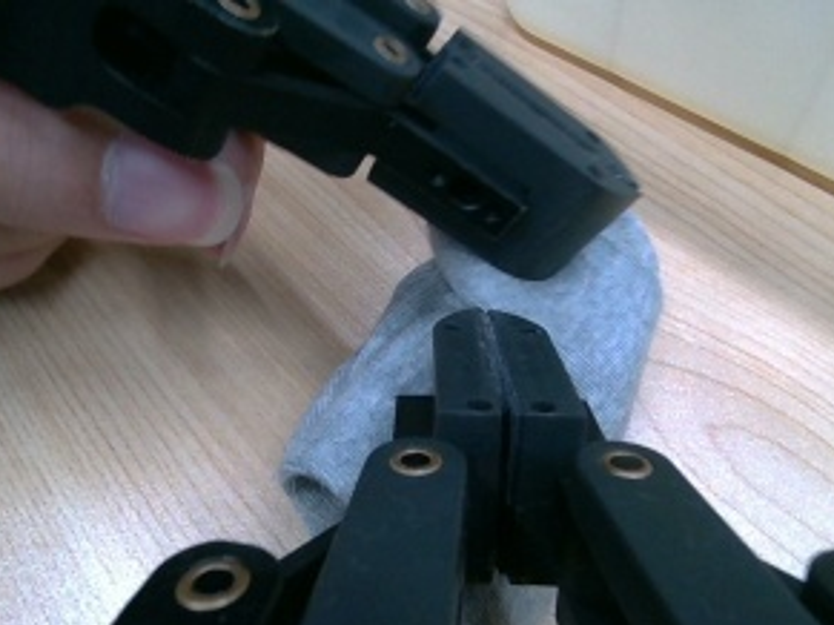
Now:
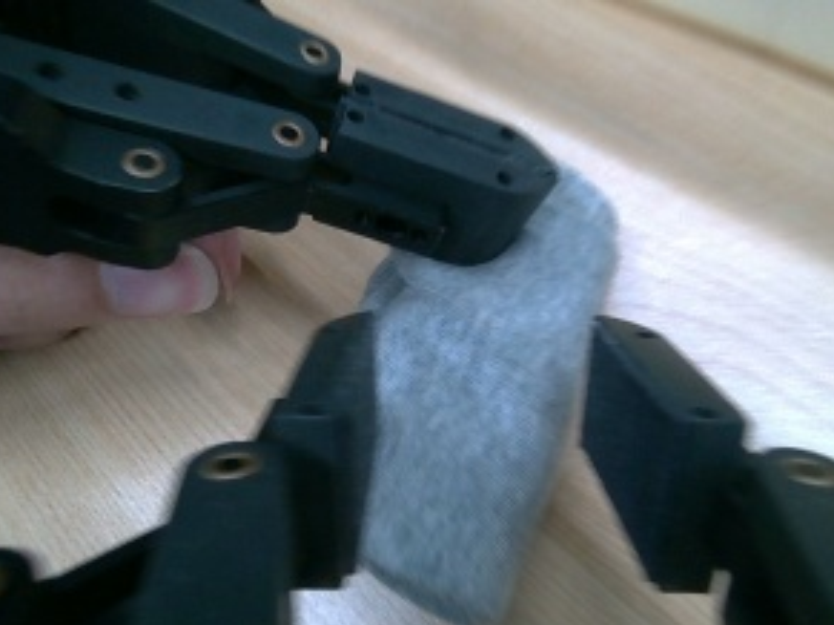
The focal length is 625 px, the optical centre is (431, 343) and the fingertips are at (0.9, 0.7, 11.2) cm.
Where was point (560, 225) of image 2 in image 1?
[619, 262]
